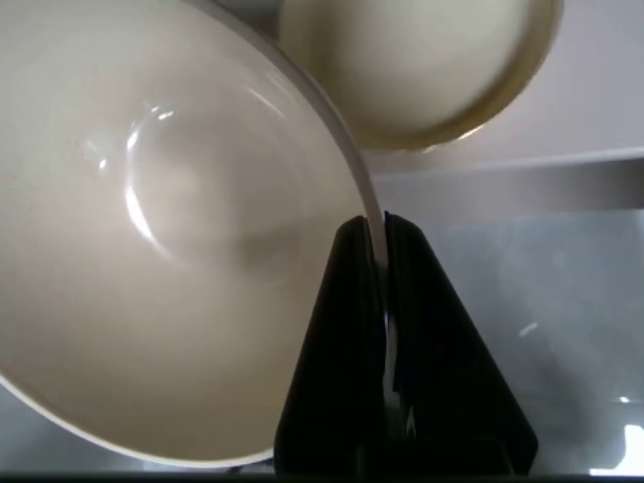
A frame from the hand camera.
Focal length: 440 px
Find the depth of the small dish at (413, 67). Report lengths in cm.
25.8 cm.
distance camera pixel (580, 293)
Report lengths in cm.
57.9 cm.
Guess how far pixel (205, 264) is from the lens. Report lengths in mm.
184 mm.
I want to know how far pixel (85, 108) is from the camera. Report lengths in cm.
15.9 cm.
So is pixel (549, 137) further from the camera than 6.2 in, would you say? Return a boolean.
True
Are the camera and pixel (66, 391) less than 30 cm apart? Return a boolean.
True
